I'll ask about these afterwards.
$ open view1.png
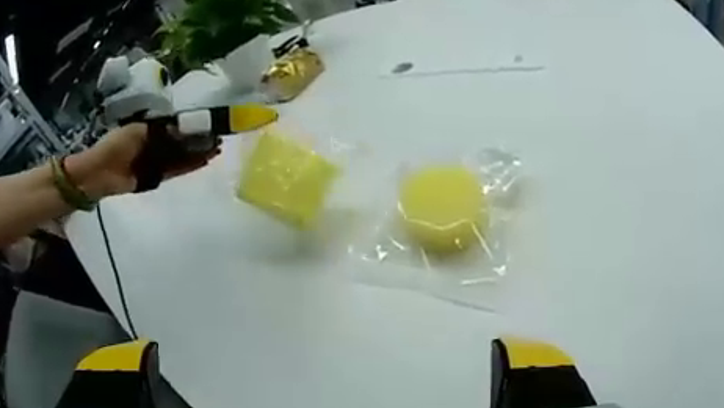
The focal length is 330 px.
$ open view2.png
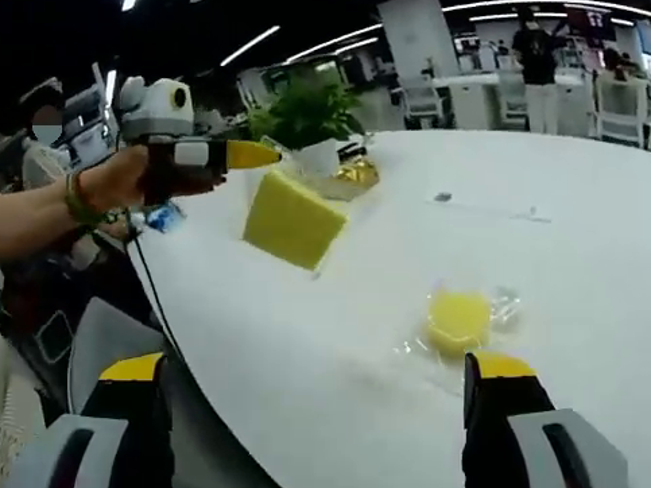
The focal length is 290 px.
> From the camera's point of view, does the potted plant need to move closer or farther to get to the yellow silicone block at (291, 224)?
closer
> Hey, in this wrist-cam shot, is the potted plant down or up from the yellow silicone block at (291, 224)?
up
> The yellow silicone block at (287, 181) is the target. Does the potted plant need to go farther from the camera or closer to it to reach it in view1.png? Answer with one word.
closer
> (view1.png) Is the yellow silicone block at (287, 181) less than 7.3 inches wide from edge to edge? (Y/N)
Y
